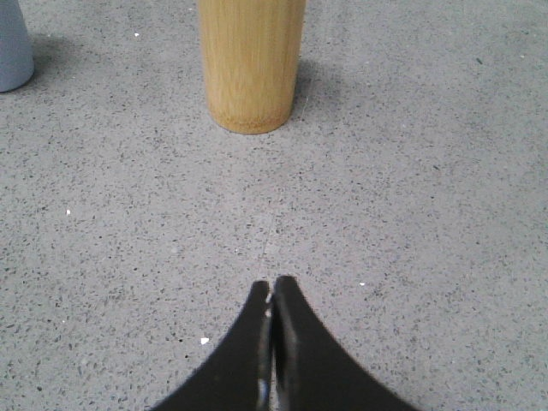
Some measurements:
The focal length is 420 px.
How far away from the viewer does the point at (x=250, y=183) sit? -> About 338 millimeters.
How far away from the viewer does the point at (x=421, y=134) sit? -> About 386 millimeters.
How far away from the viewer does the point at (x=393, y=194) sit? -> About 342 millimeters.
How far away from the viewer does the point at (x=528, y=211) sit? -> About 341 millimeters.
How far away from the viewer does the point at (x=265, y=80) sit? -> About 328 millimeters.
